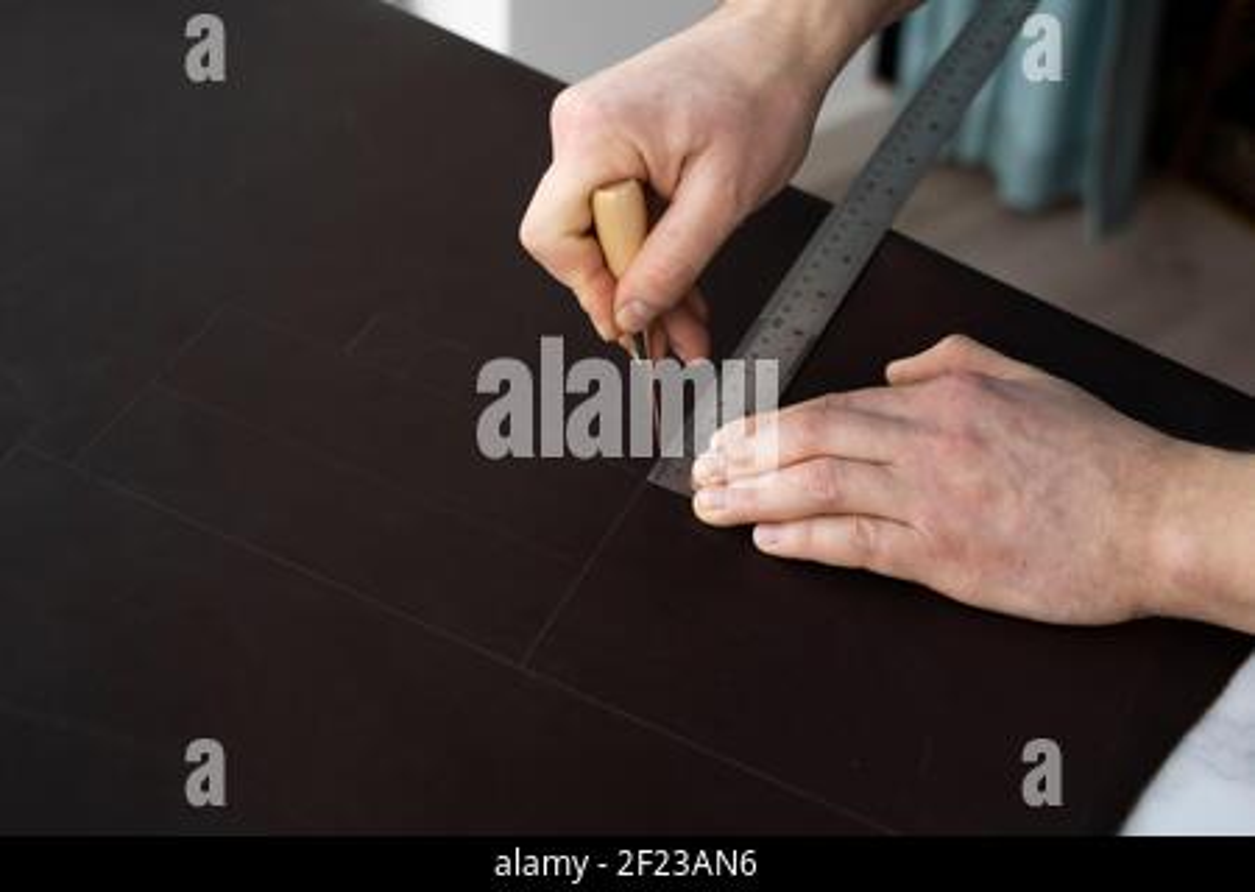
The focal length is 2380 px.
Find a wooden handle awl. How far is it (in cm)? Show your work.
Location: (623, 238)
Edges: (614, 185), (640, 358)
Size in pixels = sqrt((640 - 614)^2 + (358 - 185)^2) = 175 px
Actual size ≈ 6.2 cm
Distance from the camera = focal length * actual size / size in pixels = 2380 * 6.2 / 175 = 84.3 cm
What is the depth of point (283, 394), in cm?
83.3
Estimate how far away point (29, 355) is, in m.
0.836
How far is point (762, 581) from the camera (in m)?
0.798
